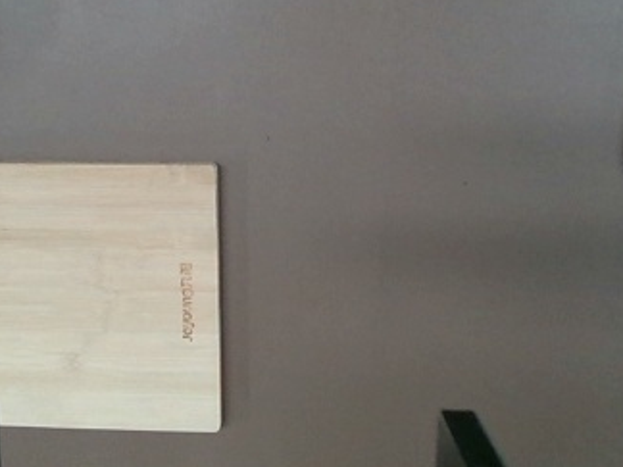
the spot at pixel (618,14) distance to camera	59.6 cm
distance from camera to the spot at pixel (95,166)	61.3 cm
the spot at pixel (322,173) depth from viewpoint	62.5 cm
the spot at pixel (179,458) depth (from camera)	68.8 cm
